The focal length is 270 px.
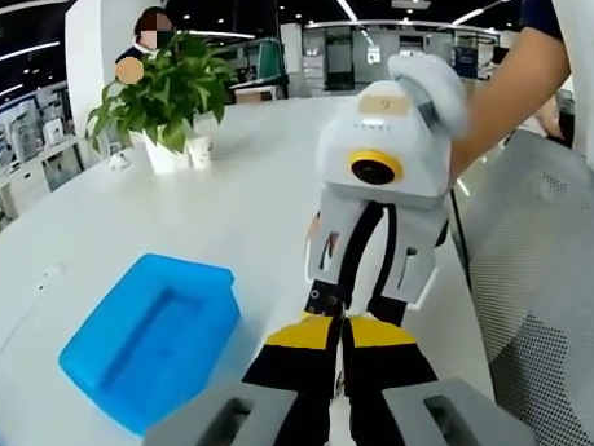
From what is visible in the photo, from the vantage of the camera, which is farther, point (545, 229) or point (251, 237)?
point (251, 237)

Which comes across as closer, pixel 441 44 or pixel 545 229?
pixel 545 229

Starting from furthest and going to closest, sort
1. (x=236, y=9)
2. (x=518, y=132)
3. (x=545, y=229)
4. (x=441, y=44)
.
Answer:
(x=441, y=44) → (x=236, y=9) → (x=518, y=132) → (x=545, y=229)

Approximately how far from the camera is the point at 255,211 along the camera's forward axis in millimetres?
438

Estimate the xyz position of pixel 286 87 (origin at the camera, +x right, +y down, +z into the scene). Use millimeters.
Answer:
(-97, -955, 1774)

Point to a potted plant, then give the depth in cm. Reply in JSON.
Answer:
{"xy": [163, 96], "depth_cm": 45.7}

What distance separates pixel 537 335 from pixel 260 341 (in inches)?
10.07

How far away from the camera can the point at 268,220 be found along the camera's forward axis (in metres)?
0.410

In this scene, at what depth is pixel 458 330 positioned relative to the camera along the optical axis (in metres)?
0.203

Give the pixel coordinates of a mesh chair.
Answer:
(592, 309)

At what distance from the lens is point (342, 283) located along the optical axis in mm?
167

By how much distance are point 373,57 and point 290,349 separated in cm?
581.5

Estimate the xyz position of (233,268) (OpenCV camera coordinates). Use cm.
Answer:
(-7.7, 5.5, 32.4)

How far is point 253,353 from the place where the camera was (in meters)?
0.221

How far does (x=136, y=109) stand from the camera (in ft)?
1.647

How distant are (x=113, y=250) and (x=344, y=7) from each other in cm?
578.2

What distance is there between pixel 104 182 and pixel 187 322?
68.1 cm

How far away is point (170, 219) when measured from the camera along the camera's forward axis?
0.445 meters

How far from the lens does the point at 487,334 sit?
200 mm
